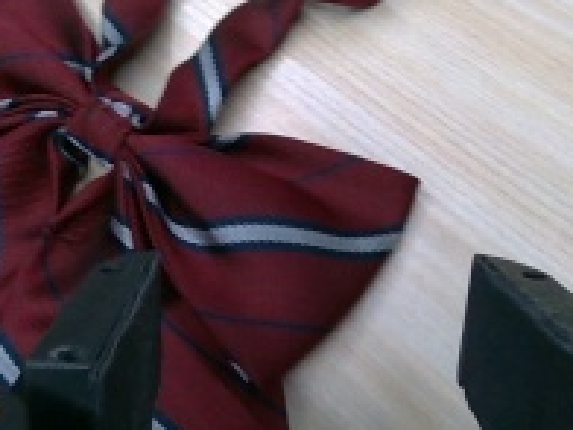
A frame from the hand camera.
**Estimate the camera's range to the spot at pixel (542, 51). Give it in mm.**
155 mm

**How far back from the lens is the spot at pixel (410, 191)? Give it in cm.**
13.8 cm

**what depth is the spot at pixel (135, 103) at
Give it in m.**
0.144 m

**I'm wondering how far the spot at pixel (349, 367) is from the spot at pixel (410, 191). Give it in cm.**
4.0 cm

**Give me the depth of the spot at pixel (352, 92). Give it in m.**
0.153 m

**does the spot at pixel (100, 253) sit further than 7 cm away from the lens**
yes

